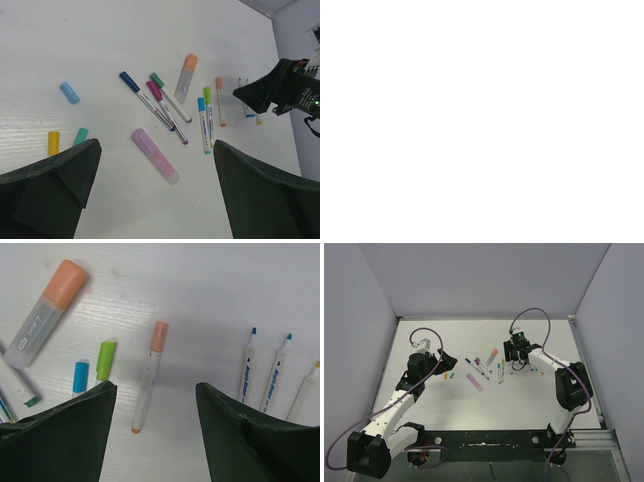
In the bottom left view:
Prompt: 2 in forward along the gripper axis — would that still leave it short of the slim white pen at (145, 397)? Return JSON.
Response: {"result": false}

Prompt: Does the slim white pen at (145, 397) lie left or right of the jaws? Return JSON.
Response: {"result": "left"}

